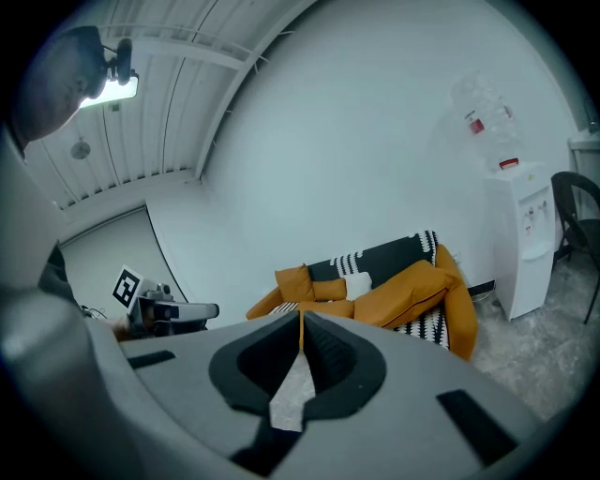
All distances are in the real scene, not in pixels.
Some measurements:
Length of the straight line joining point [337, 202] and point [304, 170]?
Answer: Approximately 0.39m
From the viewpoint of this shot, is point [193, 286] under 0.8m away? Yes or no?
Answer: No
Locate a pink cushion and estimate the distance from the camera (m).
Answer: Not in this picture
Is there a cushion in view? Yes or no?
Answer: Yes
